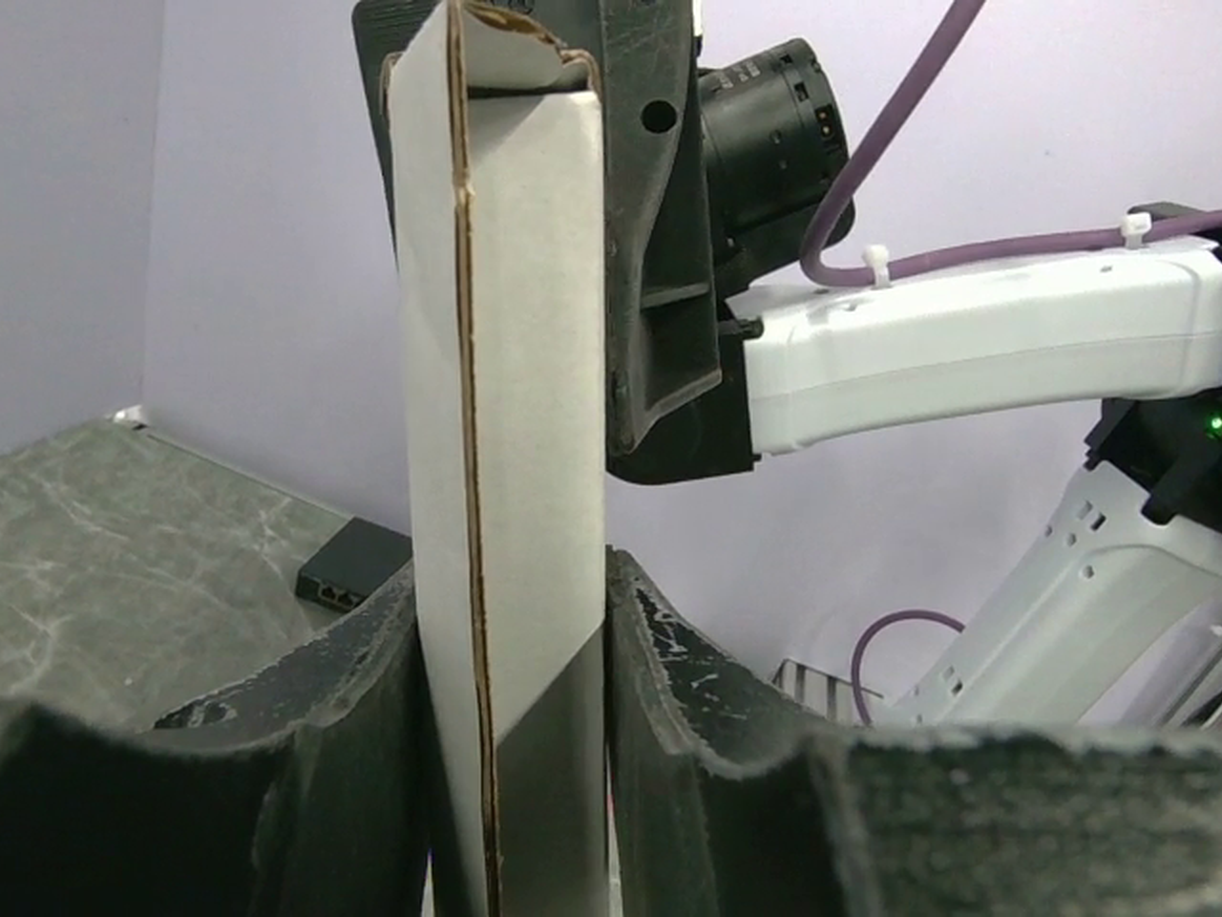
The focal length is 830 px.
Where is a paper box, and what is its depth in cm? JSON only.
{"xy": [489, 90], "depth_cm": 9.3}
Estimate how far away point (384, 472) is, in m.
0.822
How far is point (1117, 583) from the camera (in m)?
0.351
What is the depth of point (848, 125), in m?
0.594
